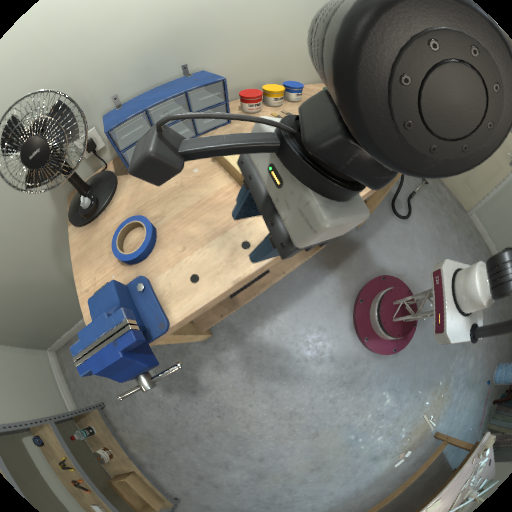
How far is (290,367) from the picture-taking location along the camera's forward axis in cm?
107.1

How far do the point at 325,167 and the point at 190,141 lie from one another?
2.84 inches

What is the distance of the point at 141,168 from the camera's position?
0.081 meters

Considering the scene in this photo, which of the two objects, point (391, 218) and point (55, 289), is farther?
point (391, 218)

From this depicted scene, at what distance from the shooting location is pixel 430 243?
4.472 feet

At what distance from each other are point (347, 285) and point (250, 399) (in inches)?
37.69

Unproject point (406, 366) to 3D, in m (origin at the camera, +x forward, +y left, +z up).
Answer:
(1.011, -1.077, -0.791)

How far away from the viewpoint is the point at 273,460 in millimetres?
817

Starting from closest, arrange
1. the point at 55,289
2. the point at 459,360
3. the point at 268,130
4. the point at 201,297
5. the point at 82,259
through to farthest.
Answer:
the point at 268,130, the point at 201,297, the point at 82,259, the point at 55,289, the point at 459,360

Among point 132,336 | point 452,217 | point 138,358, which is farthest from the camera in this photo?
point 452,217

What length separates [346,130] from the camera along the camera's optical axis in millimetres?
71

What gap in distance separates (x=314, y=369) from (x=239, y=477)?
3.154 feet

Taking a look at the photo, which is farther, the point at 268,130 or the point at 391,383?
the point at 391,383

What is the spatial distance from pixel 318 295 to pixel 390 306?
0.480m

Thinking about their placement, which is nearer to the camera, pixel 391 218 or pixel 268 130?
pixel 268 130

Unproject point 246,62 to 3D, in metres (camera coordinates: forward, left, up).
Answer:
(0.506, 0.035, 0.719)

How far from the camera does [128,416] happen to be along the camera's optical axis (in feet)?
2.952

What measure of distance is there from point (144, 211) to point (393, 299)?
52.97 inches

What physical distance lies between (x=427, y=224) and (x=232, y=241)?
78.98 inches

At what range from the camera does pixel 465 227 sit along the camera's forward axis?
1440 millimetres

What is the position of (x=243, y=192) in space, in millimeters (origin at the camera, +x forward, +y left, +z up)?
(180, 12, 59)

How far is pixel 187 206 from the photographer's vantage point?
0.437 metres

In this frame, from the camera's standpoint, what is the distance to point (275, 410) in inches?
38.07
